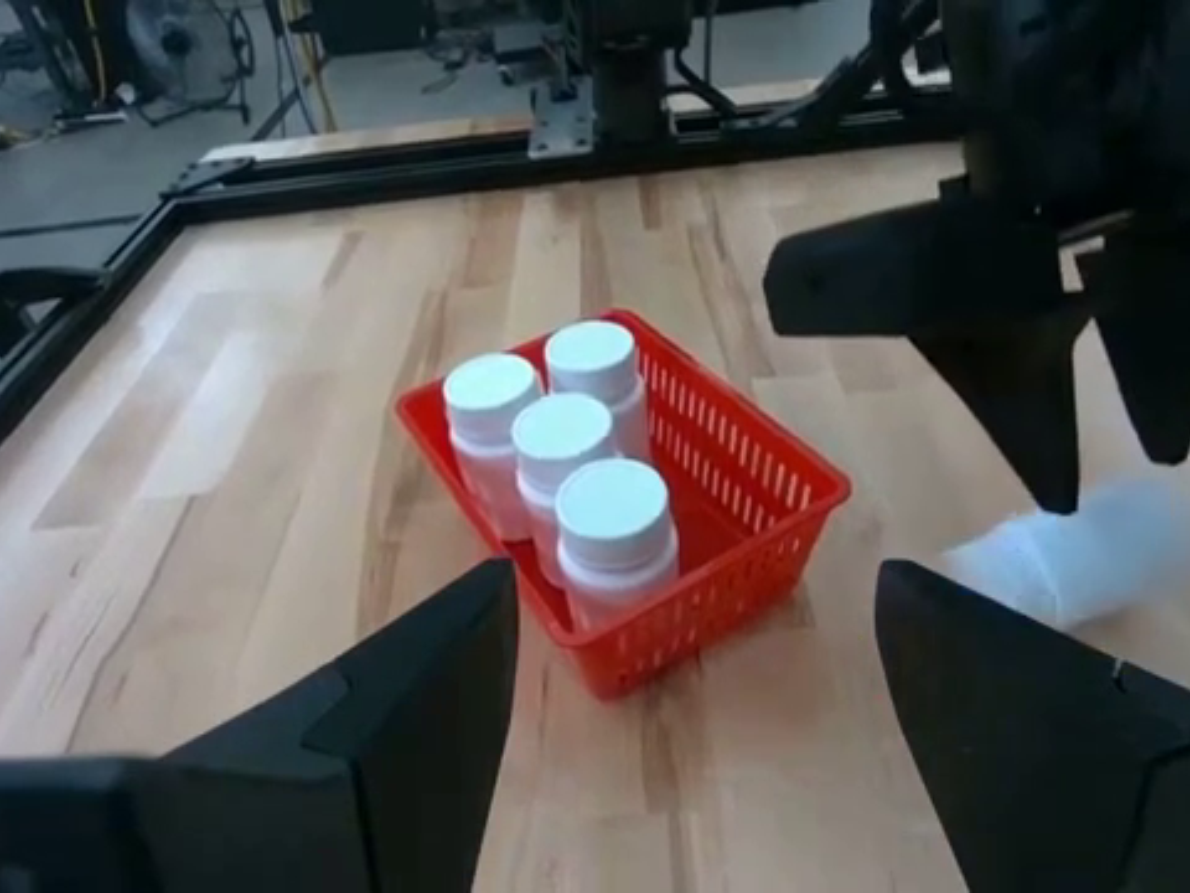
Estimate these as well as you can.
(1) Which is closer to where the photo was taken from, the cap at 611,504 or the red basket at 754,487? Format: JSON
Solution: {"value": "cap"}
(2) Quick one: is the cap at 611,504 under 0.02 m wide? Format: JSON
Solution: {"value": false}
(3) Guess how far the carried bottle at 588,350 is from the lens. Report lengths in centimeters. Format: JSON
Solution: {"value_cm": 31.3}
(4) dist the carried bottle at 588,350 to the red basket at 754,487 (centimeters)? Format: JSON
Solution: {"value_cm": 8.3}
